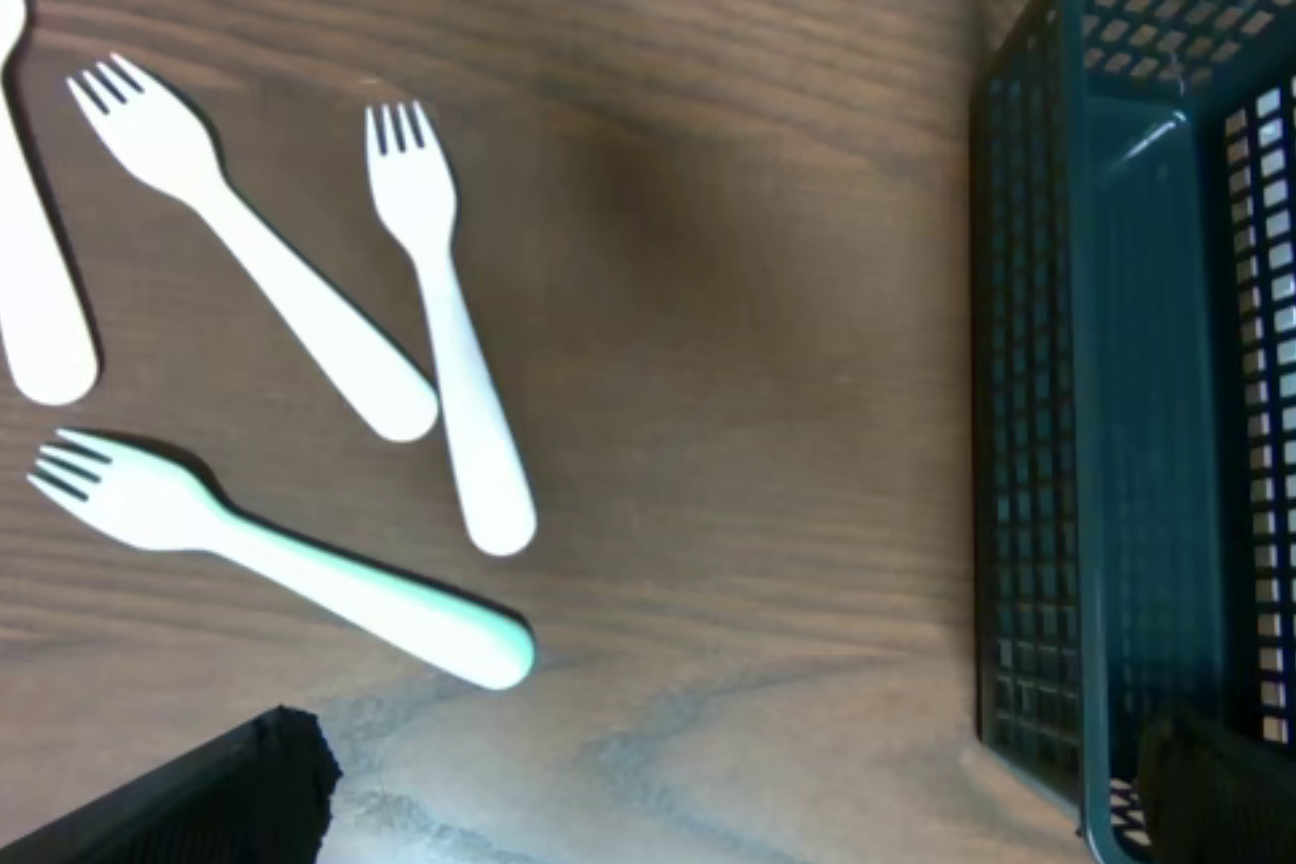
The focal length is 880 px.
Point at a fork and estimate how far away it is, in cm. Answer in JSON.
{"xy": [156, 138], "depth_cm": 27.3}
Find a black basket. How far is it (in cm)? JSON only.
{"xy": [1222, 559], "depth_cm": 33.0}
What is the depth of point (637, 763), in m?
0.280
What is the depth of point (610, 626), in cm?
28.5
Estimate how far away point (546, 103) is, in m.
0.308
